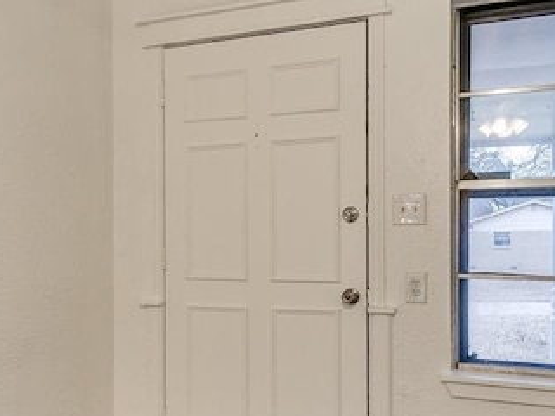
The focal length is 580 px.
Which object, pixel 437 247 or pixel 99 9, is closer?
pixel 437 247

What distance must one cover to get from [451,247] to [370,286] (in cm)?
37

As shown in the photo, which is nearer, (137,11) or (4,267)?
(4,267)

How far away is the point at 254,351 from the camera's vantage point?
2.59m

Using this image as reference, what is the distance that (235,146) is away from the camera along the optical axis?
2.65m

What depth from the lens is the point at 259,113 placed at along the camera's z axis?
261 cm

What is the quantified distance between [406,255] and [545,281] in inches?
21.3

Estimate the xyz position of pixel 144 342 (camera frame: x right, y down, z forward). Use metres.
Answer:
(-0.65, 0.66, 2.78)

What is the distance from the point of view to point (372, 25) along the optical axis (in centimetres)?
245

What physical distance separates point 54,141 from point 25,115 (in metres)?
0.19

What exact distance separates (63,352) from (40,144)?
0.91 meters

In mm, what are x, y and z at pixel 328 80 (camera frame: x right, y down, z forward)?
(218, -545, 2513)

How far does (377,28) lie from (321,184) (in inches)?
26.9

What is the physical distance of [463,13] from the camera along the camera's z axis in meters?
2.44

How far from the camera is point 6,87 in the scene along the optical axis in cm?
226

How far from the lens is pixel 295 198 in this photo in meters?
2.55

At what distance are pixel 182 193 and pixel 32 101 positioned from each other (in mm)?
761

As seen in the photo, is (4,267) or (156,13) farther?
(156,13)

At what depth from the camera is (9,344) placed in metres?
2.22

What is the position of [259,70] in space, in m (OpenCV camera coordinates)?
(-0.08, -0.61, 2.61)

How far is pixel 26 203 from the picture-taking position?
2334 mm
